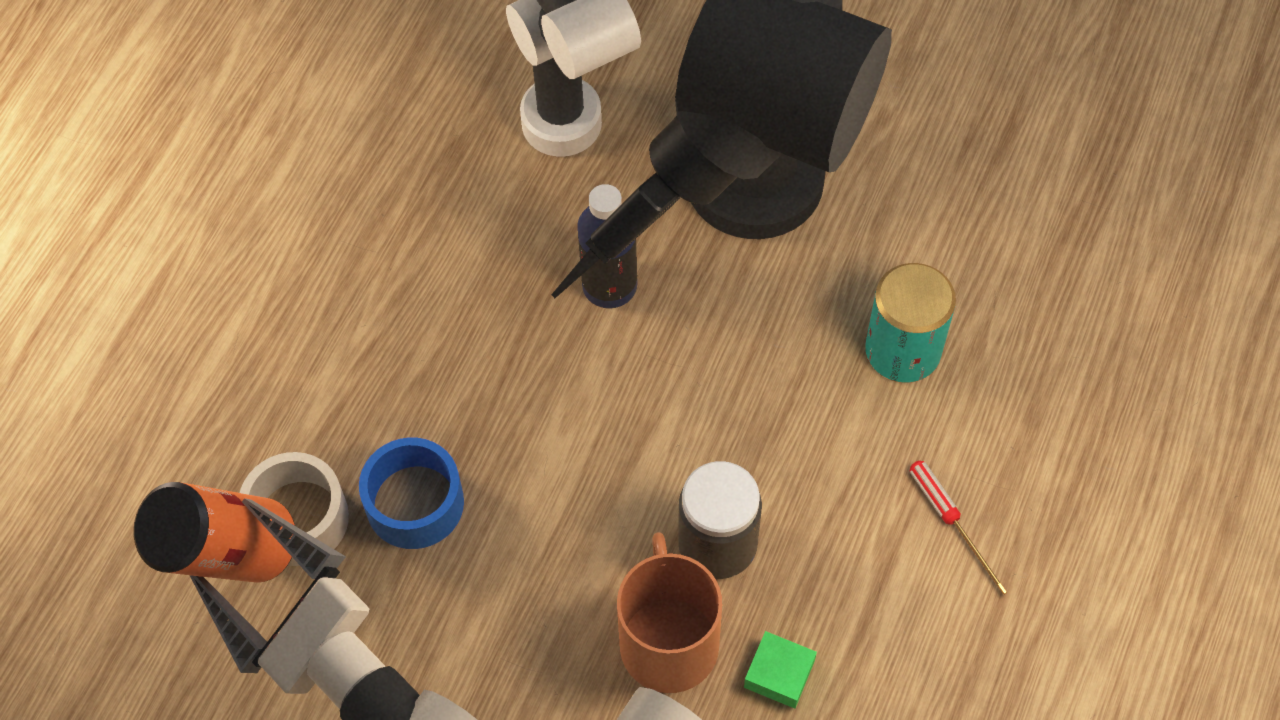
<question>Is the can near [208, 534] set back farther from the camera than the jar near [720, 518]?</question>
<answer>no</answer>
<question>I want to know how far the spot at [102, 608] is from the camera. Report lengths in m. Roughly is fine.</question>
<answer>Looks like 1.7 metres.</answer>
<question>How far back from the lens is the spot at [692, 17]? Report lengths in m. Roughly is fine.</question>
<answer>Roughly 2.0 metres.</answer>
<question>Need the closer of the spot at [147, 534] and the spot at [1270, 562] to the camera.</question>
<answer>The spot at [147, 534] is closest.</answer>
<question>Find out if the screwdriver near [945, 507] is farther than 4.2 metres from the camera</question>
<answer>no</answer>
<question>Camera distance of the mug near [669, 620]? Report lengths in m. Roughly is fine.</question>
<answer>Roughly 1.7 metres.</answer>
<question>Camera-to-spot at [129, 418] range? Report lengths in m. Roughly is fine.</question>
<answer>Approximately 1.8 metres.</answer>
